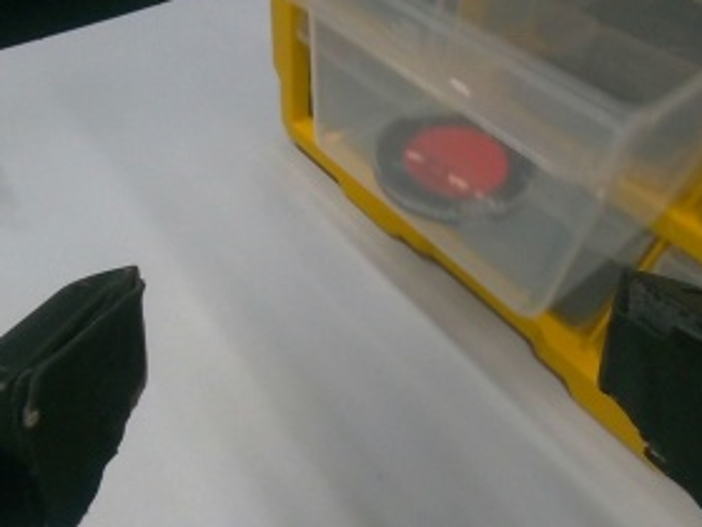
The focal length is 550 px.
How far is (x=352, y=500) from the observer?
0.814 feet

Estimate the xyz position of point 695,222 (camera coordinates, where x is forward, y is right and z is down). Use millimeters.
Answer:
(203, 123, -15)

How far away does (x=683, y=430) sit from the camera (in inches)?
3.05

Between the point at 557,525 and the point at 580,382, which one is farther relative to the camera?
the point at 580,382

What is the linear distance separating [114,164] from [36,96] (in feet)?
0.408

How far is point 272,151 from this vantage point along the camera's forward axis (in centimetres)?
40.9

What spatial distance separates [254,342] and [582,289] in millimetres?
169

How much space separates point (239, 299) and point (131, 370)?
0.780 ft

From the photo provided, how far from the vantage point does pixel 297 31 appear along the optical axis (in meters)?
0.339

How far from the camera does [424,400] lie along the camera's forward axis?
283 millimetres

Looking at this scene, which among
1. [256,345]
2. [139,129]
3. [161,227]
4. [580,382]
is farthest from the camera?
[139,129]

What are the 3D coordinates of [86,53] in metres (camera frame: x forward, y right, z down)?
(0.492, -0.247, -0.195)

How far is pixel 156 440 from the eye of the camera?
261 millimetres

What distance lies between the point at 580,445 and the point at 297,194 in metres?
0.230

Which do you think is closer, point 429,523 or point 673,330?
point 673,330

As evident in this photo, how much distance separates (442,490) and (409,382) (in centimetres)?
5.6

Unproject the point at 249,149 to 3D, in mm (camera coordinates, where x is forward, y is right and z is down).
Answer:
(410, -78, -86)

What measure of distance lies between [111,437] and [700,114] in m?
0.180

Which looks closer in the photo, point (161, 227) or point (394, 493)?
point (394, 493)

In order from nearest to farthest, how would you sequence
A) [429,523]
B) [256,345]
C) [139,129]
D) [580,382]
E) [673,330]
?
[673,330] < [429,523] < [580,382] < [256,345] < [139,129]

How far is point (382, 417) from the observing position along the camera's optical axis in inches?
10.84

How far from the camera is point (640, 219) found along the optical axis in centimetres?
20.5

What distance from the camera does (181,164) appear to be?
0.395 metres
